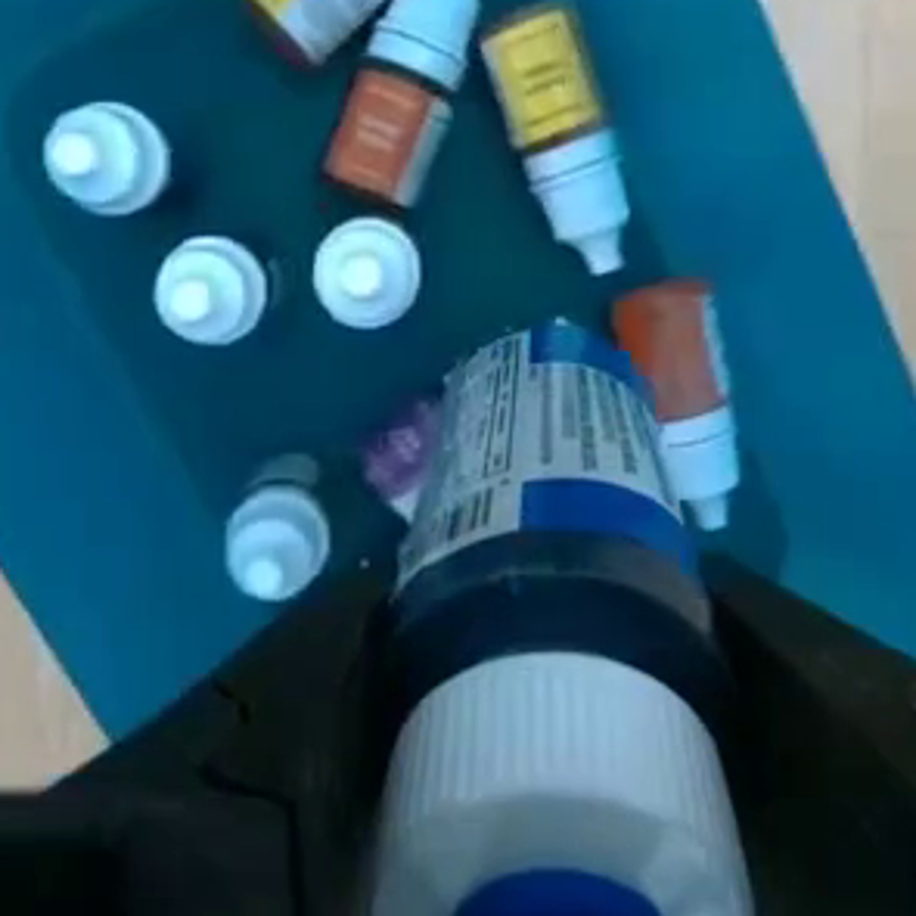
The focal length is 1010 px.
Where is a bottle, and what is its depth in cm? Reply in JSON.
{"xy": [386, 135], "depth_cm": 18.0}
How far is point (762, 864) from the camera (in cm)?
8.2
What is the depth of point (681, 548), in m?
0.088
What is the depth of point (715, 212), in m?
0.199
